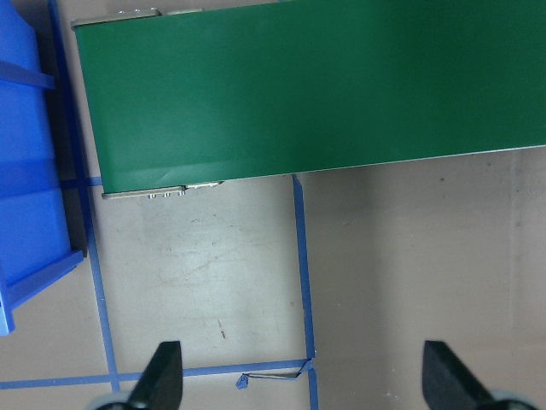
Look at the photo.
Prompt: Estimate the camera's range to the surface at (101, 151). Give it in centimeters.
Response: Around 37.1 centimeters.

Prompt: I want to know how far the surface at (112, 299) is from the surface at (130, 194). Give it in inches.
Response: Approximately 6.3 inches.

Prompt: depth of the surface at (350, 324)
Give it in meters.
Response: Somewhere near 0.468 meters.

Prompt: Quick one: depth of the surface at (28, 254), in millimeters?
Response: Somewhere near 371 millimeters.

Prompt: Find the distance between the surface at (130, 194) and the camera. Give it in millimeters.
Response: Approximately 375 millimeters.

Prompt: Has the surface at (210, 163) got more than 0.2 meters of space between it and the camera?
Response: Yep

